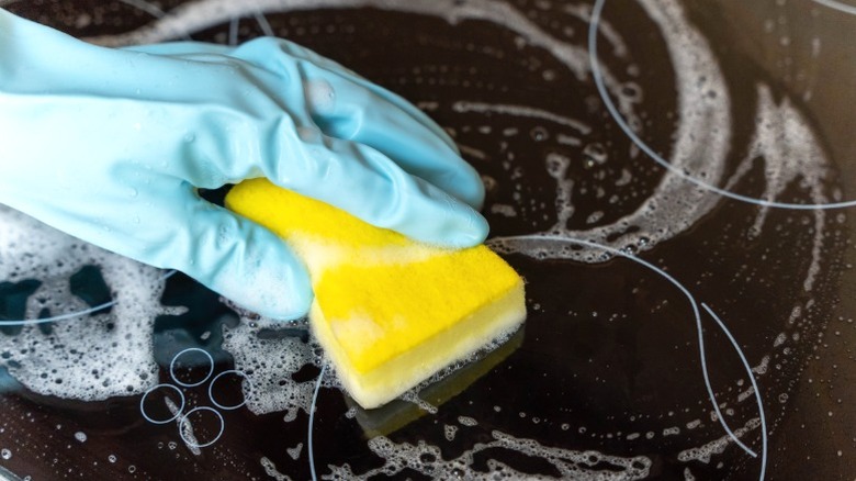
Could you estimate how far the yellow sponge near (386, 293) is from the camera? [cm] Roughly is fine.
41
